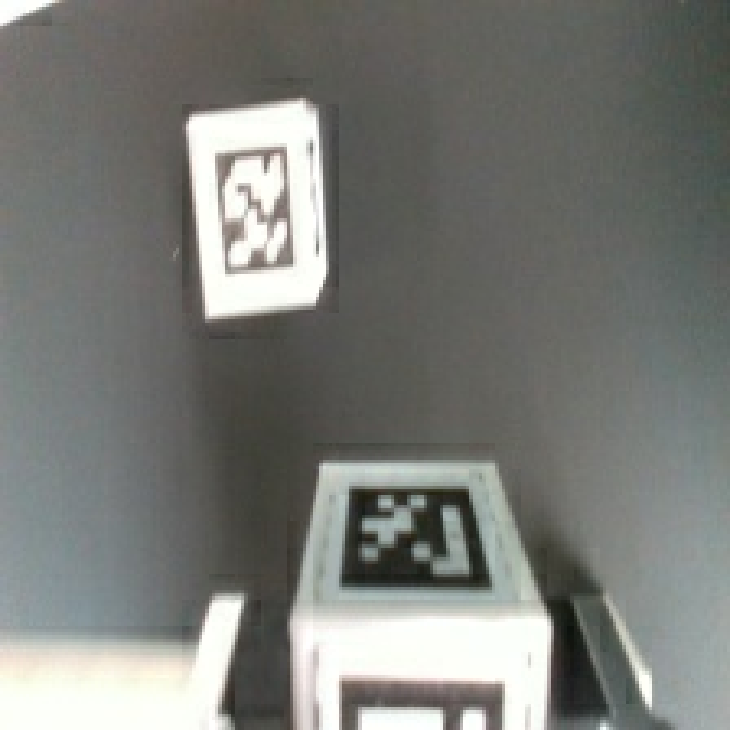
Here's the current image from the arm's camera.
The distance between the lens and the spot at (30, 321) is 7 in.
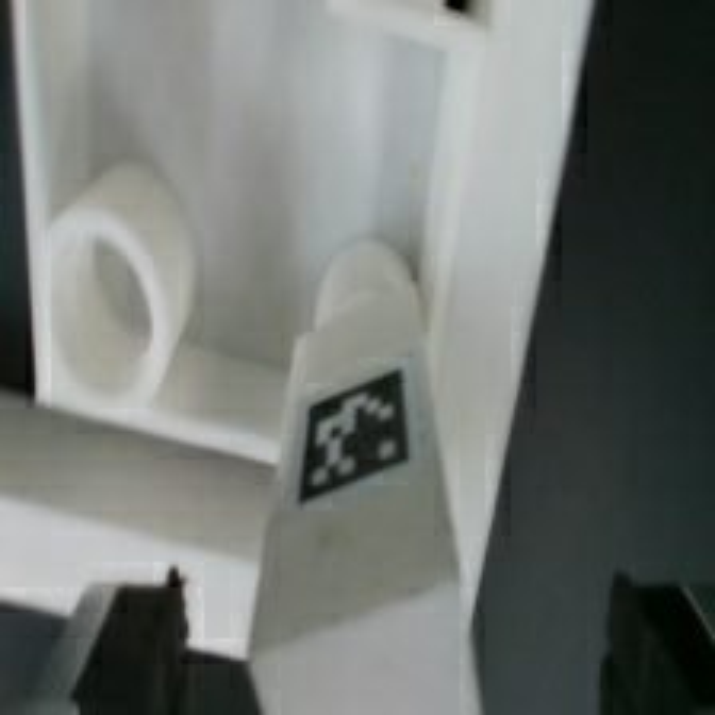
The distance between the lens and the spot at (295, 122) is 6 in.
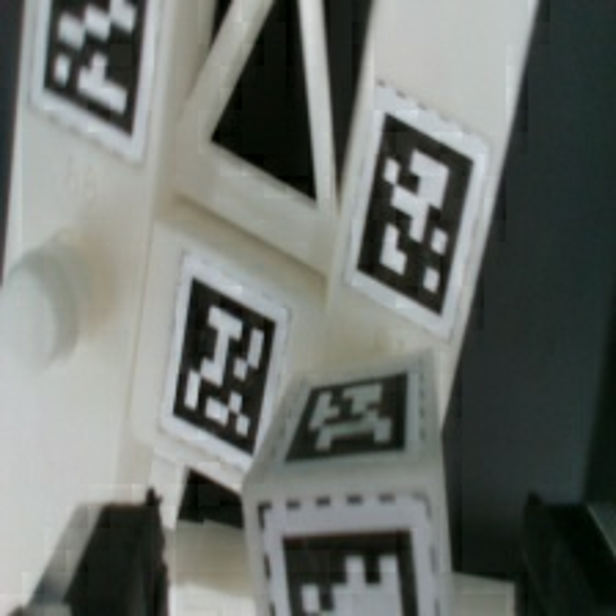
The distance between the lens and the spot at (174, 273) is 4 in.
